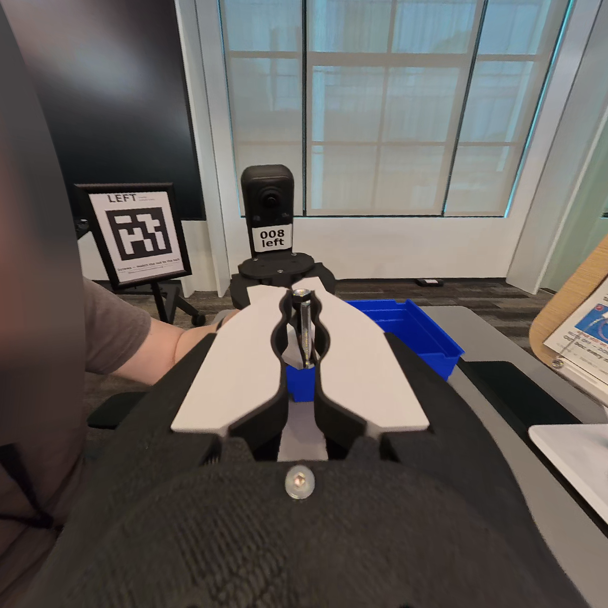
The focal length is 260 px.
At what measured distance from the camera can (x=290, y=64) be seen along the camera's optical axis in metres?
2.326

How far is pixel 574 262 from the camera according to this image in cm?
268.1

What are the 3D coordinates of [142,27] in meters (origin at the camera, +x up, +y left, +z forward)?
(1.126, 0.657, 1.037)

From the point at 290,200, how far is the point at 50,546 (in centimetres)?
49.2

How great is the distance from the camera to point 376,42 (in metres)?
2.276

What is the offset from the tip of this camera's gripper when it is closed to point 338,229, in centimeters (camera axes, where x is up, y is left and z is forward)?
(83.4, -39.4, 271.9)

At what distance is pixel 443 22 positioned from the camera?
87.98 inches

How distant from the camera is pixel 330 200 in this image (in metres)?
2.805

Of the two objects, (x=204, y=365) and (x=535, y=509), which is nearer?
(x=204, y=365)

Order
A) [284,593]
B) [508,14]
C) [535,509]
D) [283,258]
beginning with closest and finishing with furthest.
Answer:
[284,593]
[283,258]
[535,509]
[508,14]

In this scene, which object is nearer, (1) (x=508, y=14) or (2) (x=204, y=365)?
(2) (x=204, y=365)

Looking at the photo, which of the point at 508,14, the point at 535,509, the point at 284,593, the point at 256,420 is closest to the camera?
the point at 284,593

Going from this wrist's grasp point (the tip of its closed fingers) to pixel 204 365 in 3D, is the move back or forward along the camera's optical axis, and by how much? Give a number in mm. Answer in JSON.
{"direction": "back", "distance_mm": 63}

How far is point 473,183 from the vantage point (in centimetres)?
275.6

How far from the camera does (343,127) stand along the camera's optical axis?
253.7 centimetres

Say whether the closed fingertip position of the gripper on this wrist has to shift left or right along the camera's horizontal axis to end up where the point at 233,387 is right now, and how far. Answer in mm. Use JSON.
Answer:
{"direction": "left", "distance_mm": 19}

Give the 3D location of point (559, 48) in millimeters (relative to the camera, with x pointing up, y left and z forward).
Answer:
(2270, -2267, 2268)

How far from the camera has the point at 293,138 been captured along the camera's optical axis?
2.560 m

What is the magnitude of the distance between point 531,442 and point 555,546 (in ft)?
0.455

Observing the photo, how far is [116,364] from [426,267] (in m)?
3.236

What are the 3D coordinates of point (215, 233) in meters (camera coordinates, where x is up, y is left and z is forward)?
(0.707, 0.885, 2.561)

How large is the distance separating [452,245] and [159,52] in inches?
118.81

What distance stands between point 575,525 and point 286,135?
3.016 metres

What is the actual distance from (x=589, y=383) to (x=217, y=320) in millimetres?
735

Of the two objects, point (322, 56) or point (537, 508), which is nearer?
point (537, 508)

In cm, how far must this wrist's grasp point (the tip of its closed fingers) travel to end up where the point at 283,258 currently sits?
12.1

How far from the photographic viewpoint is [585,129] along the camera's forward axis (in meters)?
2.248
